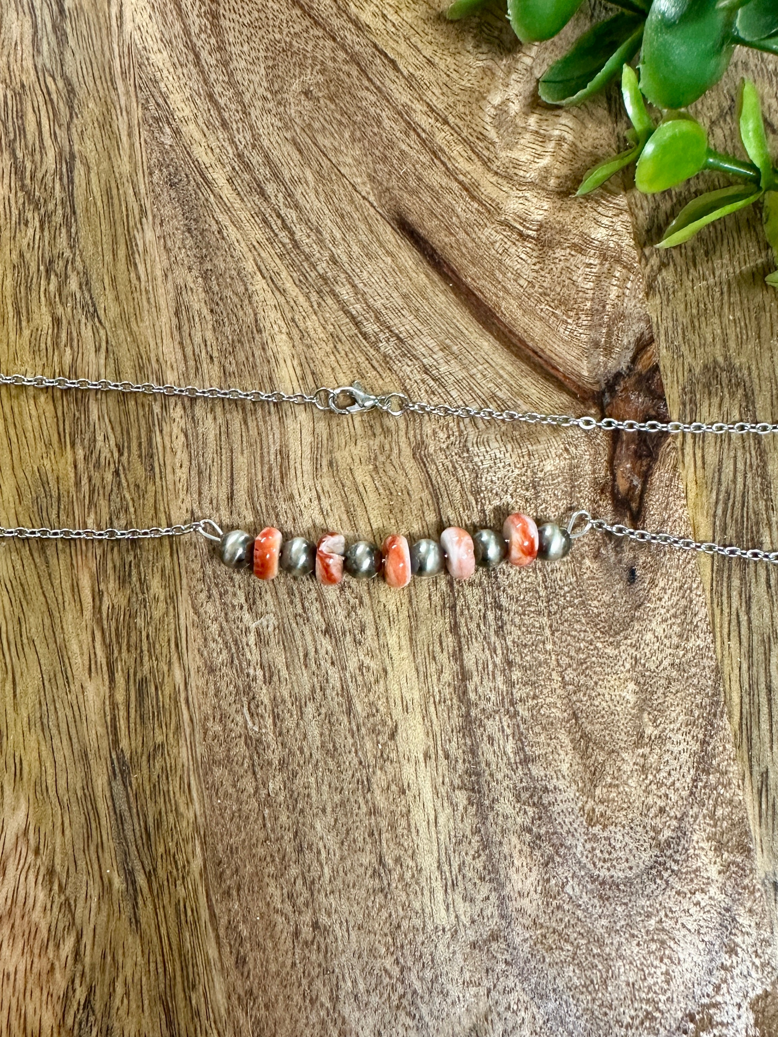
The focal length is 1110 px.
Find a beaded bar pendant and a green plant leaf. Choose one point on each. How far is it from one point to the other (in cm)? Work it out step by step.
Beaded bar pendant: at (396, 553), depth ≈ 13.9 cm
Green plant leaf: at (592, 60), depth ≈ 14.6 cm
Gap in the image plane ≈ 7.0 cm
Depth gap = 14.6 − 13.9 = 0.7 cm
Distance = √(gap in the image plane² + depth gap²) = √(7.0² + 0.7²) = 7.0 cm
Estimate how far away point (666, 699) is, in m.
0.142
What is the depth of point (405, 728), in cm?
14.0
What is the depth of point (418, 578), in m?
0.143
